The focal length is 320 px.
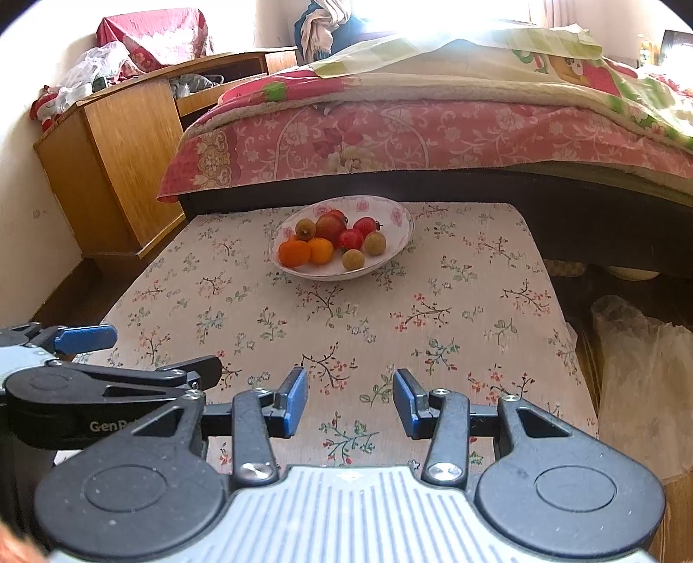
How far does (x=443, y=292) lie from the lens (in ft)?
1.09

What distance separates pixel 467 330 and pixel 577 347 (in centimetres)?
43.3

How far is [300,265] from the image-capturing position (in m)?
0.39

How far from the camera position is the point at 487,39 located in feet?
1.26

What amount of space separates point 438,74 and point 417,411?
491mm

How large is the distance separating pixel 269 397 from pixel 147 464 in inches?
2.01

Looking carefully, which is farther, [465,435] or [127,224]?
[127,224]

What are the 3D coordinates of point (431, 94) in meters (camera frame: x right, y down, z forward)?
(0.118, -0.294, 0.383)

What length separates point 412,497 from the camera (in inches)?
2.00

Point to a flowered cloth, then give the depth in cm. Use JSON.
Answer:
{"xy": [455, 312], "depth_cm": 30.9}

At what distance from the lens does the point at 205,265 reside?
44.9 centimetres

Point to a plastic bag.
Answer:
(641, 364)

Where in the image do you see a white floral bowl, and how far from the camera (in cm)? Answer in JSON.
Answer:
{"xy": [401, 219], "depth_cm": 40.2}

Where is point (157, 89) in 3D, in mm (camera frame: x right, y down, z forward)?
(-610, -676, 736)

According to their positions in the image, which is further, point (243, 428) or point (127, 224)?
point (127, 224)

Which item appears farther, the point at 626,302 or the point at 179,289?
the point at 626,302

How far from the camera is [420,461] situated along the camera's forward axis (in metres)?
0.21

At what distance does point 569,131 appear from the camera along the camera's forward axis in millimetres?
338

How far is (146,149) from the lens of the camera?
2.533 feet

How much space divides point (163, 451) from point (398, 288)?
311 mm
